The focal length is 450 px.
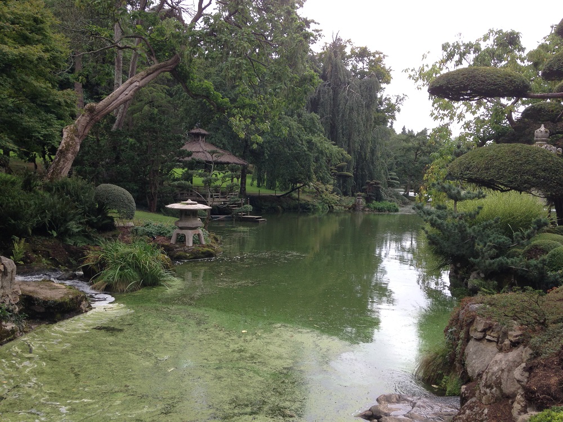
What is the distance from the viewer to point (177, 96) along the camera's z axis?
21531mm

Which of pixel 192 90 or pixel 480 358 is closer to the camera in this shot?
pixel 480 358

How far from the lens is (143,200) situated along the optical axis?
1614cm

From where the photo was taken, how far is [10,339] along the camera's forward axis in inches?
181

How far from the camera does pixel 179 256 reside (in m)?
9.66

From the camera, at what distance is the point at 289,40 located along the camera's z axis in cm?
1117

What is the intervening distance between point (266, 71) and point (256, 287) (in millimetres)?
6881

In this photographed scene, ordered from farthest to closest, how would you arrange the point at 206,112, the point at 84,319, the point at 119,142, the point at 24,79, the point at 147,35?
the point at 206,112 > the point at 119,142 > the point at 147,35 > the point at 24,79 > the point at 84,319

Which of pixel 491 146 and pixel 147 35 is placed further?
pixel 147 35

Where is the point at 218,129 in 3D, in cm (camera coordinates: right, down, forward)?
(-300, -389, 2167)

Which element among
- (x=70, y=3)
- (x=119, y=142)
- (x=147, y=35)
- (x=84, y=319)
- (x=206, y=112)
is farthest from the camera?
(x=206, y=112)

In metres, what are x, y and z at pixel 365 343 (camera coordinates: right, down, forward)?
(0.95, 1.50, 5.11)

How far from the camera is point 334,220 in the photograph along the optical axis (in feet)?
67.3

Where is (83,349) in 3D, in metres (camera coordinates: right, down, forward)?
(-1.96, 1.37, 4.50)

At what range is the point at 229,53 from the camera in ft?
36.2

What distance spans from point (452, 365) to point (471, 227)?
3.79 m

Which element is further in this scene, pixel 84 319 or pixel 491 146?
pixel 491 146

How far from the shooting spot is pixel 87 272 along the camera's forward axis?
7.56 metres

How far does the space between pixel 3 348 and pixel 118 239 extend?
490 centimetres

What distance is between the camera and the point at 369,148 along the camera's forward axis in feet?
87.8

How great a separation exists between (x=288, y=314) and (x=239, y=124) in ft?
25.8

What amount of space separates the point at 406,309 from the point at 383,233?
9552 mm

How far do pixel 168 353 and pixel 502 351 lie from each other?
3026 millimetres
